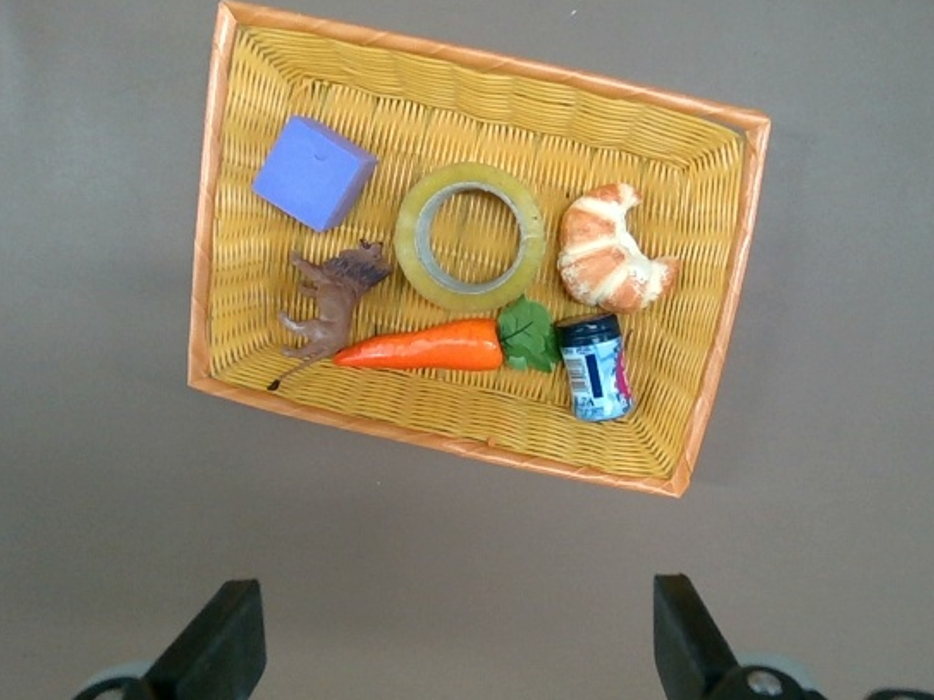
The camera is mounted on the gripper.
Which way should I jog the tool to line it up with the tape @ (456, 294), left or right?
Left.
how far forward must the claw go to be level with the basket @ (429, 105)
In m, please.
Around 0.381 meters.
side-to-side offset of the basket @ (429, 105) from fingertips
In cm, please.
4.4 centimeters to the left.
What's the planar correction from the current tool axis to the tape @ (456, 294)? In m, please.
0.022 meters to the left; 0.057 meters up.
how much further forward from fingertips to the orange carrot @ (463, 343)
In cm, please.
Around 36.3 centimeters.
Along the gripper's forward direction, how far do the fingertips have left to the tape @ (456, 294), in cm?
Around 35.1 centimeters.
